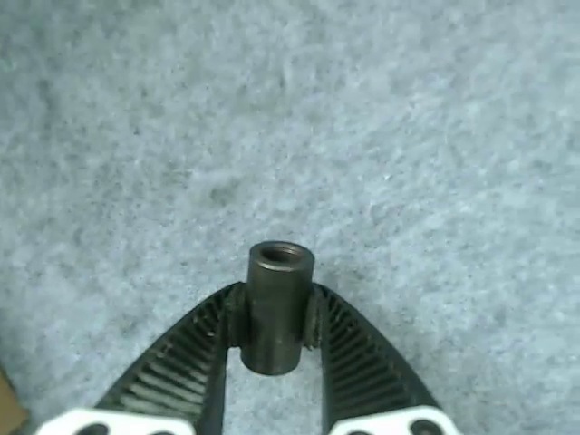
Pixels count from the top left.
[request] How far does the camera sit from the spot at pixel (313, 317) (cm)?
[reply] 11.3 cm.
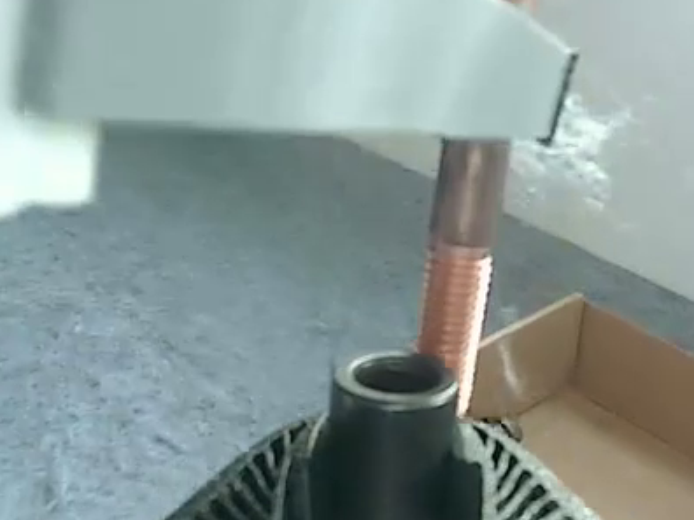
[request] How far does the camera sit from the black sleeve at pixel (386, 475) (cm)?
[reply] 10.9 cm.
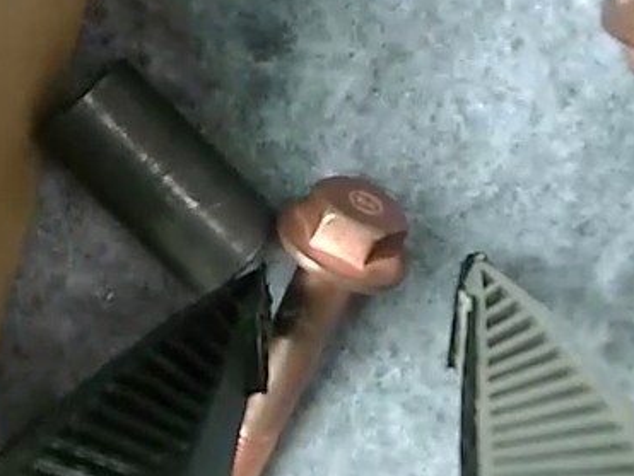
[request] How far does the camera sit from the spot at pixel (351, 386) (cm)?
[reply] 14.0 cm.
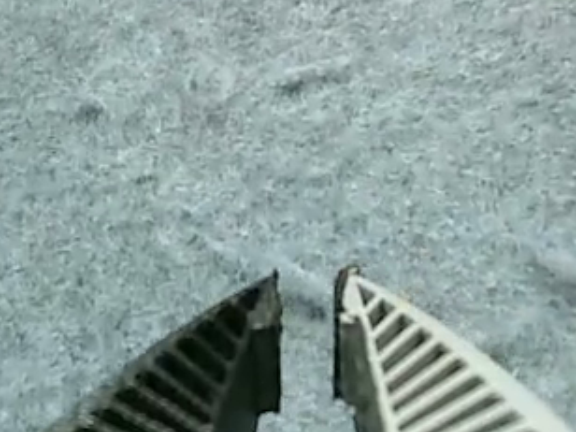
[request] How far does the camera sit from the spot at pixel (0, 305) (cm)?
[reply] 19.6 cm.
